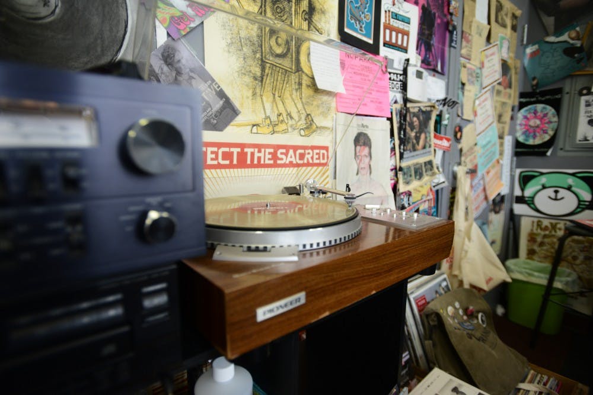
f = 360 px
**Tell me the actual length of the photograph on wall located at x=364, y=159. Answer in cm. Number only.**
30.8

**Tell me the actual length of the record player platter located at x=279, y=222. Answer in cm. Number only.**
28.3

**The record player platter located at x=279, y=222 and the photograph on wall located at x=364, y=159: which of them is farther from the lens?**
photograph on wall

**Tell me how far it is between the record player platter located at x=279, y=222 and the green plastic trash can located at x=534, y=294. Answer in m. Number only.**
1.990

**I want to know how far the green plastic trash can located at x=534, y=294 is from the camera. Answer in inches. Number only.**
79.9

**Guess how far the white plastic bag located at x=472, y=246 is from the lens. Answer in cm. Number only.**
169.2

